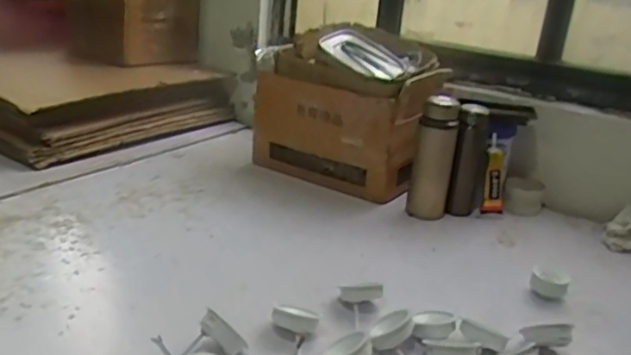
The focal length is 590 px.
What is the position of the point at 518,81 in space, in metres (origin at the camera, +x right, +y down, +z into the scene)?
(0.502, -0.238, 1.461)

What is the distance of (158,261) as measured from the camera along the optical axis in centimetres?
95.3

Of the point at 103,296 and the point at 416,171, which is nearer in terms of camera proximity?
the point at 103,296

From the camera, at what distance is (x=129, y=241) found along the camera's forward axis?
1006 millimetres

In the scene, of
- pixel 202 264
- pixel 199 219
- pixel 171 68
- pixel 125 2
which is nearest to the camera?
pixel 202 264

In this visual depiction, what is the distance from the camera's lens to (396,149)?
1.238 m

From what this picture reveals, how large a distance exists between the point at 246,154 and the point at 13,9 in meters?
0.901

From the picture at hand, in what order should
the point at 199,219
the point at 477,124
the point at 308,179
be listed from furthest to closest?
the point at 308,179, the point at 477,124, the point at 199,219

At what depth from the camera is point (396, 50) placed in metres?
1.398

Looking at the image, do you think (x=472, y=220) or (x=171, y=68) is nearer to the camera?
(x=472, y=220)

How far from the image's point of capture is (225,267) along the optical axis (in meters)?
0.958

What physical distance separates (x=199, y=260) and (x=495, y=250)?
1.794ft

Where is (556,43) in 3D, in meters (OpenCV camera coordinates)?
(0.534, -0.297, 1.311)

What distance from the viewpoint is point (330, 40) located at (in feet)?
4.217

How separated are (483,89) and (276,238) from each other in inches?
27.69

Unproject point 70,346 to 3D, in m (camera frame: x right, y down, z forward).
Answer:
(-0.304, 0.210, 0.732)

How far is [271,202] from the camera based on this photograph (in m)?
1.210

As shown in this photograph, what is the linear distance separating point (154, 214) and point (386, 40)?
0.697 meters

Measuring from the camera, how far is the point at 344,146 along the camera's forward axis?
1.277 meters

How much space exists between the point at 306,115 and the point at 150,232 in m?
0.452

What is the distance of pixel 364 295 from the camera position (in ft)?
2.825

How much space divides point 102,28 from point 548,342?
51.35 inches

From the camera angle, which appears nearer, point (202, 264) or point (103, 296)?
point (103, 296)
